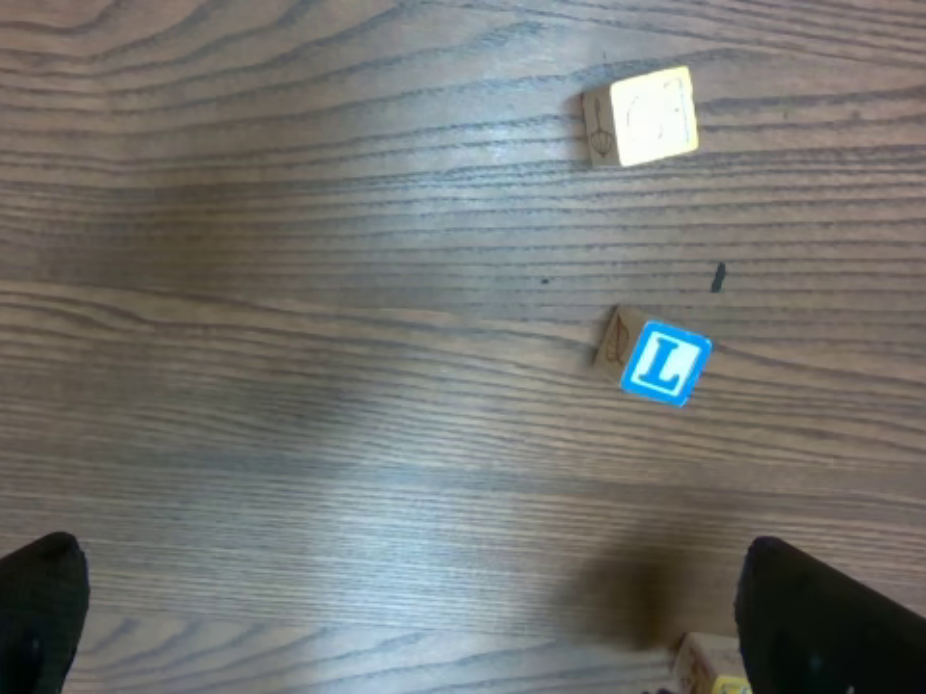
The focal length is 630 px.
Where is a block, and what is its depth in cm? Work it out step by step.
Pixel: (639, 108)
Endpoints: (587, 131), (694, 107)
Span in the image = √((694 - 587)² + (131 - 107)²) = 110 px
Real span ≈ 3.9 cm
Distance = focal length × real span / span in the image = 630 × 3.9 / 110 = 22.3 cm
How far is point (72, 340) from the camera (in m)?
0.265
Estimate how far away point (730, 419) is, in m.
0.294
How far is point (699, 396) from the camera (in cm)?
29.0
